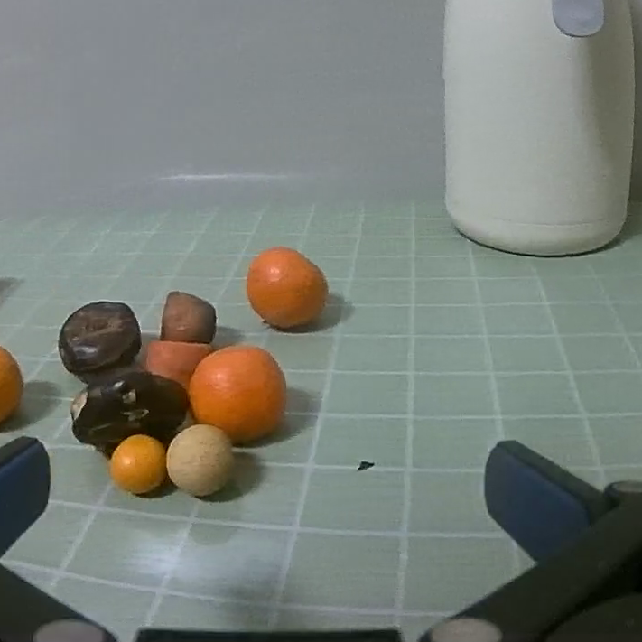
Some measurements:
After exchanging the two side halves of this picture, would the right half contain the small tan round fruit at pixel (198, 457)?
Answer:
yes
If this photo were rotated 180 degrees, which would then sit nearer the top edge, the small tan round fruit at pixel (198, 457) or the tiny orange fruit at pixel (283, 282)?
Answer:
the small tan round fruit
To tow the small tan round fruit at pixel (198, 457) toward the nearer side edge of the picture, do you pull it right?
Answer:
no
